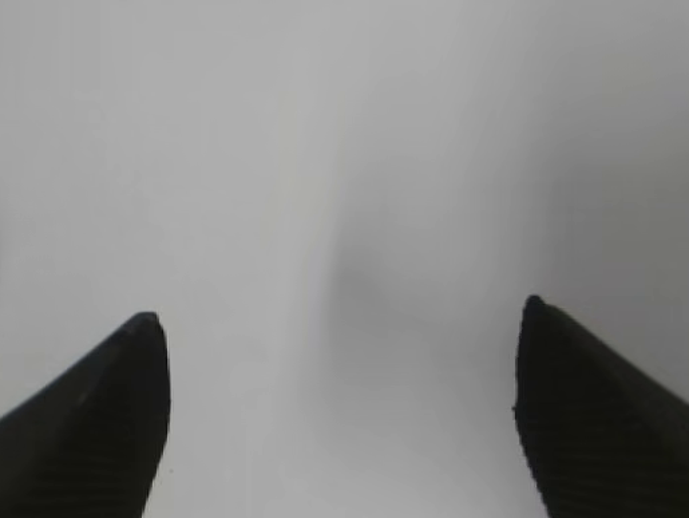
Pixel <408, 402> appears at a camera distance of 21.9 cm.
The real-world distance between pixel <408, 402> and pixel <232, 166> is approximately 11.1 cm.
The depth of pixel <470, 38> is 24.2 cm.
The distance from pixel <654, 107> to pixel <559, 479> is 16.3 cm.
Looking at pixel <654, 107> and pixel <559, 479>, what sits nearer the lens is pixel <559, 479>.
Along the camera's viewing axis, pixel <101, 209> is 26.1 cm out.
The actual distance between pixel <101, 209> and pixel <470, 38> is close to 15.8 cm.
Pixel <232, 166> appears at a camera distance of 25.4 cm.
